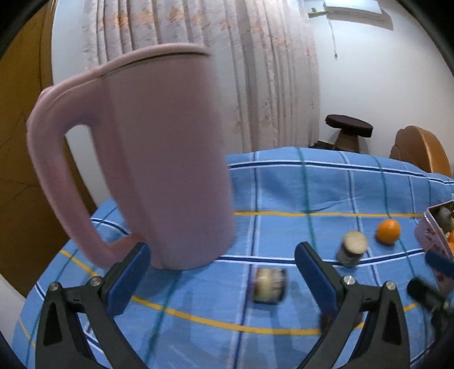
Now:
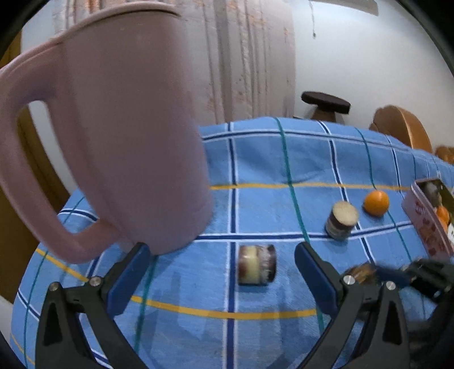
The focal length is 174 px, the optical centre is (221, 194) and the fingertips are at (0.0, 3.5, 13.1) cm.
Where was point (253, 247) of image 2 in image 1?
[268, 269]
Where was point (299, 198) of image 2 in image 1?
[315, 227]
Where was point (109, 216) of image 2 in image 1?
[142, 232]
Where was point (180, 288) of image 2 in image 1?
[198, 300]
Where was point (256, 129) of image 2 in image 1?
[279, 159]
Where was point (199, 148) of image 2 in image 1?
[225, 174]
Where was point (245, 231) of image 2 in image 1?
[263, 255]
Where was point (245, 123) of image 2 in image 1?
[269, 153]
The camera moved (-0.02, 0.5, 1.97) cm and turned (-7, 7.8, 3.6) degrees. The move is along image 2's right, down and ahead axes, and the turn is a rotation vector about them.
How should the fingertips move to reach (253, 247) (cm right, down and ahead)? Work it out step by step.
Match in image 1: (268, 269)
Lens distortion: small
Without the rotation = (268, 269) rotated by (7, -7.8, -3.6) degrees = (246, 241)
Disparity in x = 246 − 253 = -7 px, too small to triangulate
Depth ≈ 13.2 cm
Right of the camera ≈ 2.5 cm
Down from the camera ≈ 4.2 cm
From the fingertips = (right, down, depth) − fingertips = (2.5, 4.2, 13.2) − (0.0, 3.5, 13.1) = (2.5, 0.7, 0.1) cm
Between the fingers? maybe
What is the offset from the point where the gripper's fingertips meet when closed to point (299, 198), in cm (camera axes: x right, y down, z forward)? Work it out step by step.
Match in image 1: (315, 227)
Lens distortion: too large to triangulate
Depth ≈ 20.2 cm
Right of the camera ≈ 9.7 cm
Down from the camera ≈ 0.6 cm
From the fingertips = (right, down, depth) − fingertips = (9.7, 0.6, 20.2) − (0.0, 3.5, 13.1) = (9.7, -2.9, 7.1) cm
Between the fingers? no
